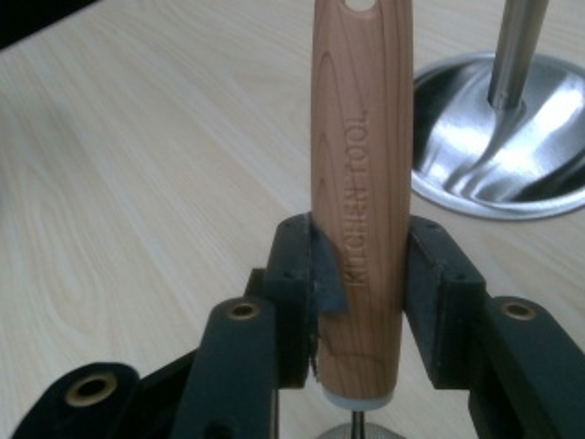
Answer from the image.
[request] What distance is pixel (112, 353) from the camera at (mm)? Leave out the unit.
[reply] 216
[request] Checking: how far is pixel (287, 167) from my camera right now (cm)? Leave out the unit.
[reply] 26.0
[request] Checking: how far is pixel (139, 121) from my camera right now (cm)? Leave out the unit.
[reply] 32.6
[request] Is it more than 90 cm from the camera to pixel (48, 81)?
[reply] No
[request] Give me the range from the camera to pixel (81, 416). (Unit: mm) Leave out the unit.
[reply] 55
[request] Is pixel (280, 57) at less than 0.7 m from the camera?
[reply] Yes
